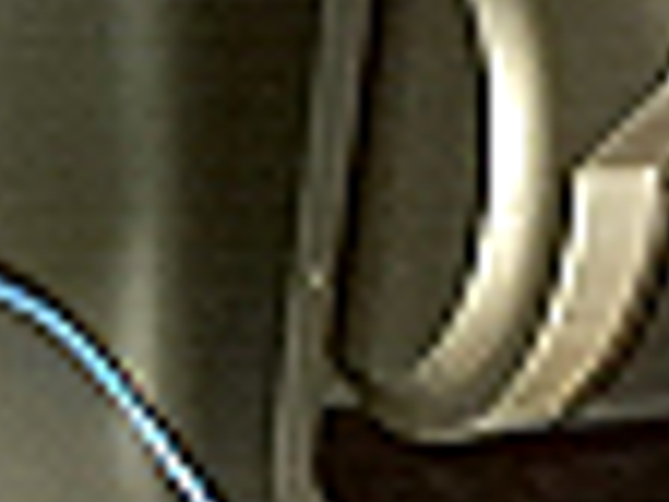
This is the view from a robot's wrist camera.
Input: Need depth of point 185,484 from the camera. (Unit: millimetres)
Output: Estimated at 270 millimetres.
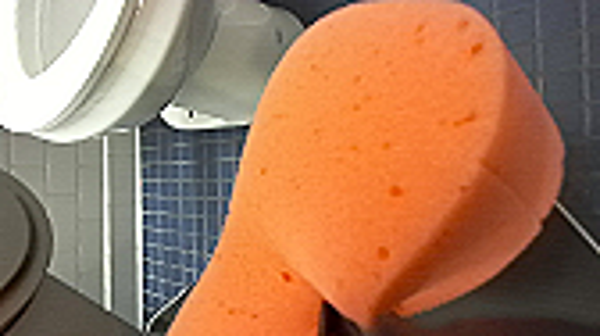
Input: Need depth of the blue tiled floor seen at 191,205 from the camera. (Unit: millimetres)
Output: Estimated at 881 millimetres.
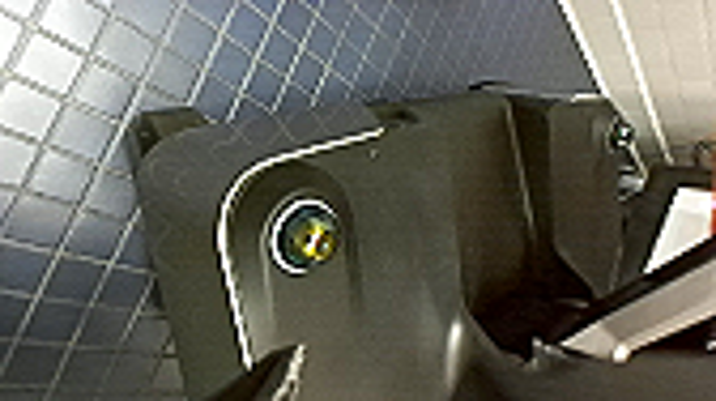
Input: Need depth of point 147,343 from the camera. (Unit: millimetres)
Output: Estimated at 491 millimetres.
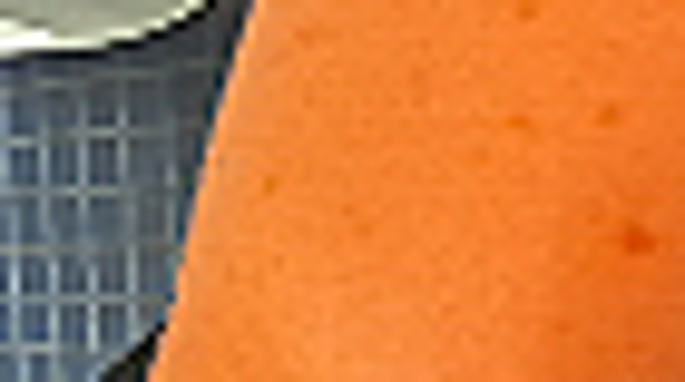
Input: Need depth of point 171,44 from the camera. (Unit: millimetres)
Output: Estimated at 743 millimetres.
